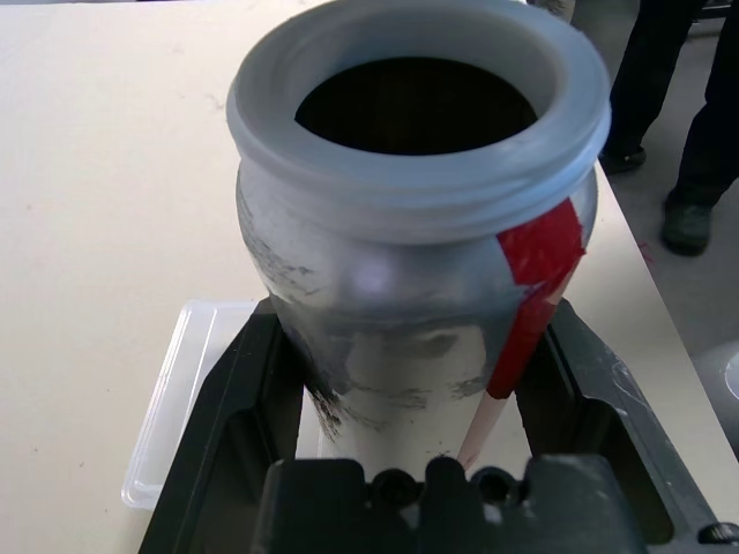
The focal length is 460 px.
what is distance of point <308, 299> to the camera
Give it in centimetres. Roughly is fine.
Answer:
7 cm
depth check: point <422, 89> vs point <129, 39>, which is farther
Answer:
Point <129, 39>
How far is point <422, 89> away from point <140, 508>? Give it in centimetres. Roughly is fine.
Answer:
20 cm
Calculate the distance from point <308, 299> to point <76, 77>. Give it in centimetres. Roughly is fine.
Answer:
49 cm
